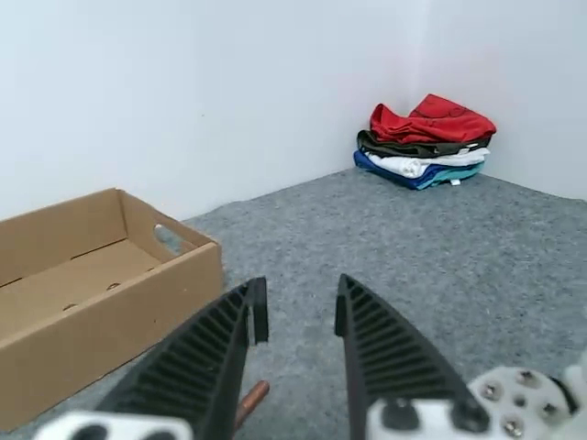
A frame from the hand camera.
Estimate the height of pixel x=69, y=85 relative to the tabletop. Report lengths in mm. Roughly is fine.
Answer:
177 mm
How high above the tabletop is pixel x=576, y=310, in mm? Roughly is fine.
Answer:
0 mm
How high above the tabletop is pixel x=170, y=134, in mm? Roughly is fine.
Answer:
111 mm
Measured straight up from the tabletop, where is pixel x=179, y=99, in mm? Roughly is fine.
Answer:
150 mm
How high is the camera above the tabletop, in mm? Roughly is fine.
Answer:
252 mm
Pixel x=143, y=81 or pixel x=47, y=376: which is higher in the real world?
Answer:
pixel x=143, y=81
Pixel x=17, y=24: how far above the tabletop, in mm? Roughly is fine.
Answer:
236 mm
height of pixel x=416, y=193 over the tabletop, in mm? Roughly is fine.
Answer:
0 mm
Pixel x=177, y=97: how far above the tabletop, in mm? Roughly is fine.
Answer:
153 mm
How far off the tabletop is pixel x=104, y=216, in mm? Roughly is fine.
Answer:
39 mm
